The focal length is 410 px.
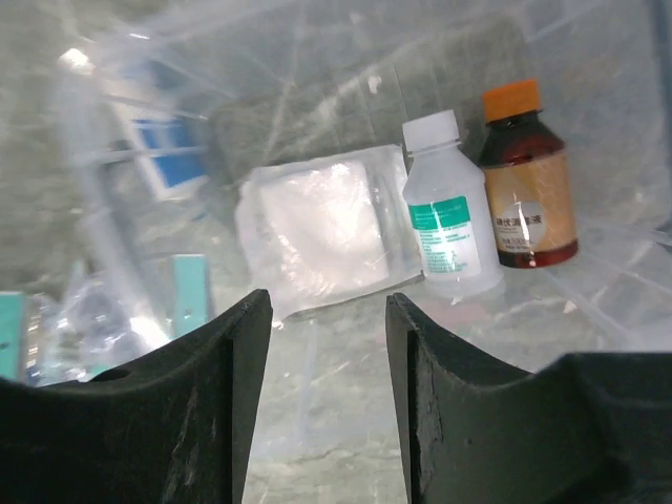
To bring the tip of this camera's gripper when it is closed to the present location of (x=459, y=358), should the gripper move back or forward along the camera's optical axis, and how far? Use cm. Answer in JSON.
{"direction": "back", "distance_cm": 6.6}

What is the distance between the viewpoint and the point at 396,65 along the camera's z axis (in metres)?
0.244

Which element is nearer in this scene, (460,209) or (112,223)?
(460,209)

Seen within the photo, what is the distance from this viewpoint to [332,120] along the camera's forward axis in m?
0.253

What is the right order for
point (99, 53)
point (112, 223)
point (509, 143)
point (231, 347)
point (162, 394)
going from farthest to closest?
point (112, 223), point (99, 53), point (509, 143), point (231, 347), point (162, 394)

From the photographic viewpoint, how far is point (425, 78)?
0.245 meters

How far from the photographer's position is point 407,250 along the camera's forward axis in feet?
0.868

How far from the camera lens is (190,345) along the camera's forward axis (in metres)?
0.092

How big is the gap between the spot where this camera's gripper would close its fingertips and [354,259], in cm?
10.4

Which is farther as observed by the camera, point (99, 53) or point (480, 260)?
point (99, 53)

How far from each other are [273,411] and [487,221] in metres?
0.202

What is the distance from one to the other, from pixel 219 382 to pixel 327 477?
0.268 metres

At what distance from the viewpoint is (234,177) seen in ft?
0.861

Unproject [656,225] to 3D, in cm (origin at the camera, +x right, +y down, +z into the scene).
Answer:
(20.2, -1.5, 26.3)

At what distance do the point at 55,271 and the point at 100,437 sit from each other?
11.19 inches

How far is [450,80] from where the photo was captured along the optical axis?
245 mm

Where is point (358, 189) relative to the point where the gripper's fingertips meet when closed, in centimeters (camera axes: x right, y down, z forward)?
(1.2, -5.2, 9.4)

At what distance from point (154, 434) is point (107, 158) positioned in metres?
0.250

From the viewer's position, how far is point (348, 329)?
0.285m

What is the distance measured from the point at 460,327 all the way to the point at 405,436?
0.193 meters

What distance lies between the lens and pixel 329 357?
29.1 cm

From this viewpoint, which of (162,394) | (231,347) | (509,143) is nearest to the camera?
(162,394)

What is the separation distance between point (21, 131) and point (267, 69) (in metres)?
0.162

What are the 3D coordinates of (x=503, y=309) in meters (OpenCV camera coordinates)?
(0.108, 0.041, 0.279)

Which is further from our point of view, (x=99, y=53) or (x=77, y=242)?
(x=77, y=242)

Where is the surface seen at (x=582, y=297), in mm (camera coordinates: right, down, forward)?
(160, 33, 276)

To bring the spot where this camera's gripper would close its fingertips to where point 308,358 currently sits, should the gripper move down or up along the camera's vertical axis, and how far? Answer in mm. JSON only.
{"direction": "down", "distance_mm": 60}
